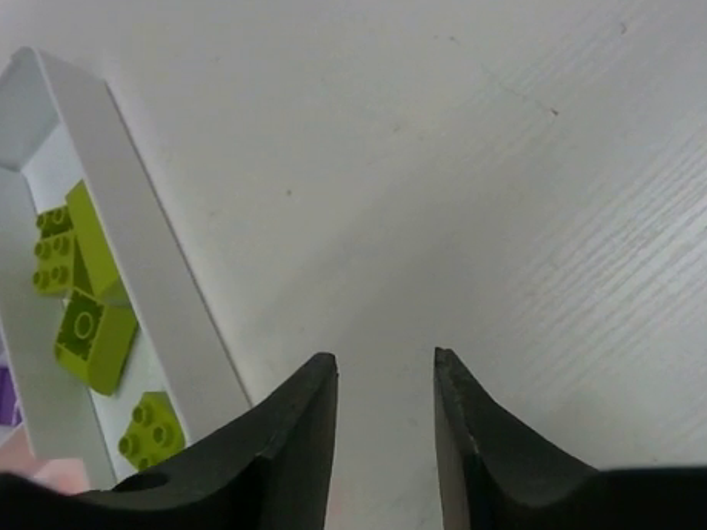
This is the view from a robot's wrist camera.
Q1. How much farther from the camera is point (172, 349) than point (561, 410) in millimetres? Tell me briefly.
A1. The gap is 59 mm.

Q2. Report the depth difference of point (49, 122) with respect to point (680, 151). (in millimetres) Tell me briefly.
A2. About 195 mm further away.

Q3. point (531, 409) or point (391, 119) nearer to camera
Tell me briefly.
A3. Point (531, 409) is closer to the camera.

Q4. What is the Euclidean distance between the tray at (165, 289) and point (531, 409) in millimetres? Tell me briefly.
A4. About 170 mm apart.

